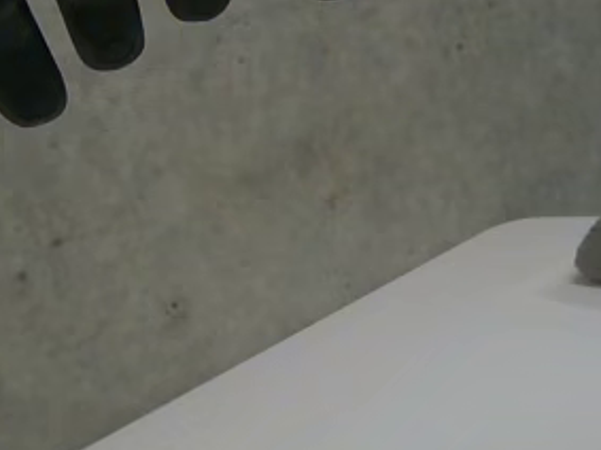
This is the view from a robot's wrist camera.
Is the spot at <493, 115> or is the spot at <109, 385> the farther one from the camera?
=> From the camera's viewpoint, the farther of the spot at <493, 115> and the spot at <109, 385> is the spot at <493, 115>.
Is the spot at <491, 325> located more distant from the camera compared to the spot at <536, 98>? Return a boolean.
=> false
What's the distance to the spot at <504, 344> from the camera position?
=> Relative to the camera, the spot at <504, 344> sits at a depth of 626mm.
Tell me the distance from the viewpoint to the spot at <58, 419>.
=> The distance between the lens and the spot at <58, 419> is 692mm.
